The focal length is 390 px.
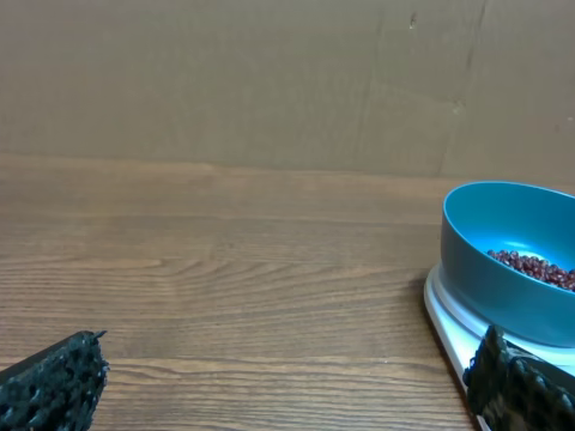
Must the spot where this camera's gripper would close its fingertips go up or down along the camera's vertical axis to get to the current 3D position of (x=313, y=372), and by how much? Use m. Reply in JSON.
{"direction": "down", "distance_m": 0.083}

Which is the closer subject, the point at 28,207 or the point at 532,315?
the point at 532,315

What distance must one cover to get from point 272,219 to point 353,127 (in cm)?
22.5

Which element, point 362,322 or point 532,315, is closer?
point 532,315

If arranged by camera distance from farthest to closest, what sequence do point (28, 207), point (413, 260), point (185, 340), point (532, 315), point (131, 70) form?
point (131, 70) > point (28, 207) > point (413, 260) > point (185, 340) > point (532, 315)

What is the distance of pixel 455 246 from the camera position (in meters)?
0.295

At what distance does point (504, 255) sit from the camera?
1.153 feet

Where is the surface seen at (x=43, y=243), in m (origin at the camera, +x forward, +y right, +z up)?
(0.395, -0.246, -0.028)

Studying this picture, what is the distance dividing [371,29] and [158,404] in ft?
1.679

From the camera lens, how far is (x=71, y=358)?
0.083 metres

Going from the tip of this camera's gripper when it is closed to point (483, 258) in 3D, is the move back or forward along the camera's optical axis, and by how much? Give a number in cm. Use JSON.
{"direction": "forward", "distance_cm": 17.2}

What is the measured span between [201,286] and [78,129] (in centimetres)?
37.0

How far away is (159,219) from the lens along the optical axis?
452mm

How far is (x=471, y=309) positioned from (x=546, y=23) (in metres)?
0.475

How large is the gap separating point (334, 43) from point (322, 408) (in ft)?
1.520

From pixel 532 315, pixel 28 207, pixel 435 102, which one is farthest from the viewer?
pixel 435 102

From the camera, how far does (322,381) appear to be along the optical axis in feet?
0.924

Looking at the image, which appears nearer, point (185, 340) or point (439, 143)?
point (185, 340)

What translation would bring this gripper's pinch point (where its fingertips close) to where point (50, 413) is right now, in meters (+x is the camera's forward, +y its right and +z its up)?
(-0.016, -0.049, -0.006)

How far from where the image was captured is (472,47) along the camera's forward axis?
21.67 inches

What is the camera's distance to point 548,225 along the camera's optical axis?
366 mm

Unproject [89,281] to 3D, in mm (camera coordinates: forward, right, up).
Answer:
(351, -178, -60)

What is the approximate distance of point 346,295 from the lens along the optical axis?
36.4 cm

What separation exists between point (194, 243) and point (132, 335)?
0.429 feet

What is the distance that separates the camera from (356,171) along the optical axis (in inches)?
24.43

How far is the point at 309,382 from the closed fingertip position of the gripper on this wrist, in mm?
205

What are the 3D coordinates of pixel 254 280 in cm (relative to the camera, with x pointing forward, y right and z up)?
(37.2, -3.1, -6.2)
